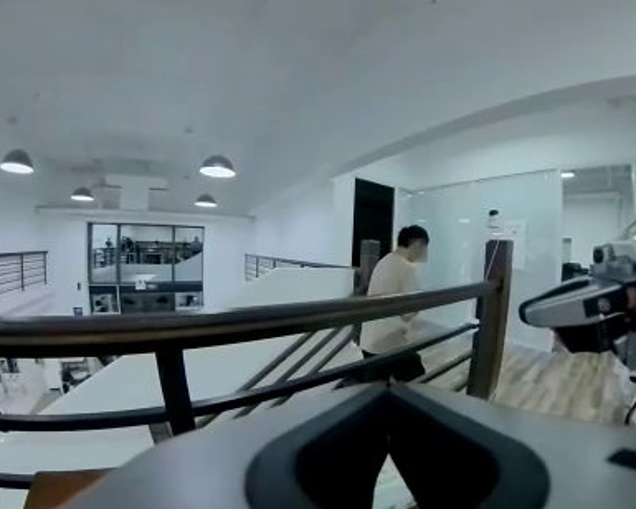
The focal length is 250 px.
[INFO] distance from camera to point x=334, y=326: 70 centimeters
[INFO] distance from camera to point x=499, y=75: 116 centimeters
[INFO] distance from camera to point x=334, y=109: 292 centimeters
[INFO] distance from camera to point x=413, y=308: 86 centimeters
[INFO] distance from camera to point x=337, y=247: 355 centimeters
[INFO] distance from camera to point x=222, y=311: 57 centimeters
